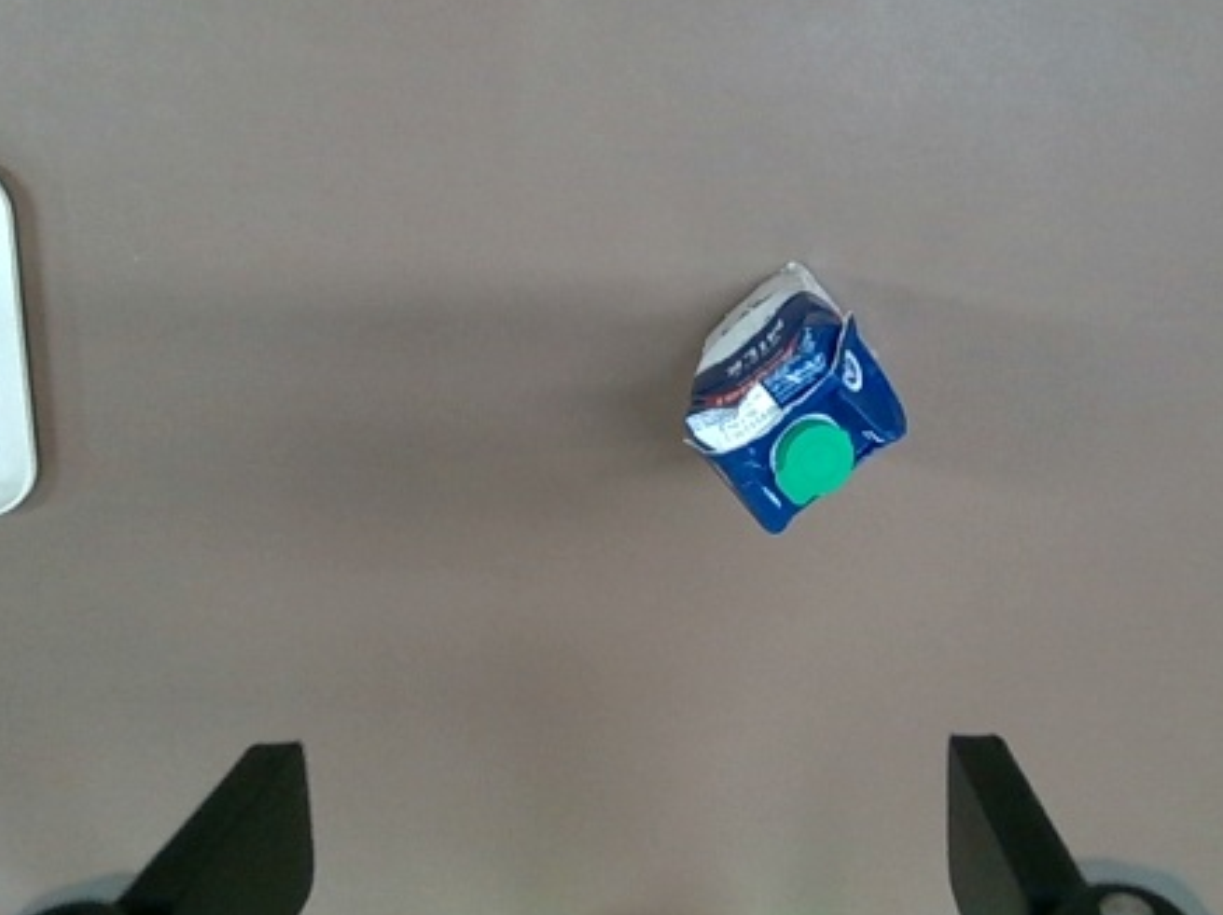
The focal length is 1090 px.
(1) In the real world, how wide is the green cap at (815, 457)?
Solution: roughly 34 millimeters
